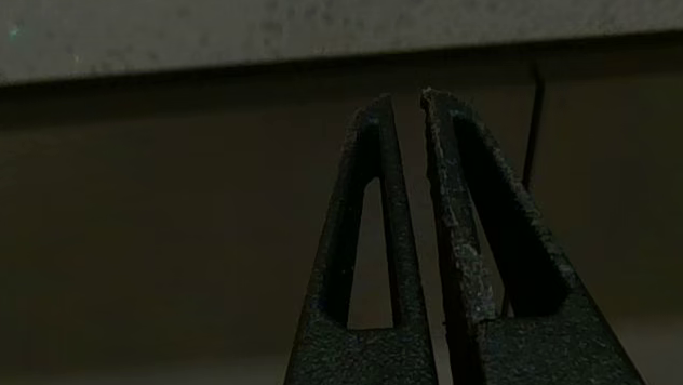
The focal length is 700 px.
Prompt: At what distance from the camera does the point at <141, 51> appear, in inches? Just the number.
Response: 6.9

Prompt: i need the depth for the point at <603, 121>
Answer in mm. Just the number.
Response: 232

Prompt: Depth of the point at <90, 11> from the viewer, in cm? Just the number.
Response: 16.7

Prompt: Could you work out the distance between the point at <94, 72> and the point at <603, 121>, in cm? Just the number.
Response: 16.1

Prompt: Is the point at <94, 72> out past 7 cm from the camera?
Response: Yes

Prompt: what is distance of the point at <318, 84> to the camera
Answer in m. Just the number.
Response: 0.209

